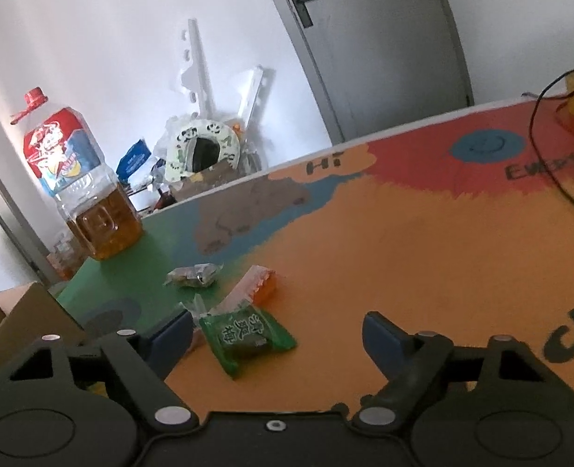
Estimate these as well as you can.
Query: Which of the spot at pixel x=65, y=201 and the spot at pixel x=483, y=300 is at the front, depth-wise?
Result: the spot at pixel x=483, y=300
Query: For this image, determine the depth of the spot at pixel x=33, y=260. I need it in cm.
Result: The camera is 237.7 centimeters from the spot at pixel x=33, y=260.
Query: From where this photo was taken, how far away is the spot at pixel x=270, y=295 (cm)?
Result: Maybe 29.3 centimeters.
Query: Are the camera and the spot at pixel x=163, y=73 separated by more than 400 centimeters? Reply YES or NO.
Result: NO
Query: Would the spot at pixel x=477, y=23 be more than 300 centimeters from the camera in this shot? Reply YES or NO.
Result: NO
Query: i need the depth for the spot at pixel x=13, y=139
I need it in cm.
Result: The spot at pixel x=13, y=139 sits about 201.9 centimeters away.
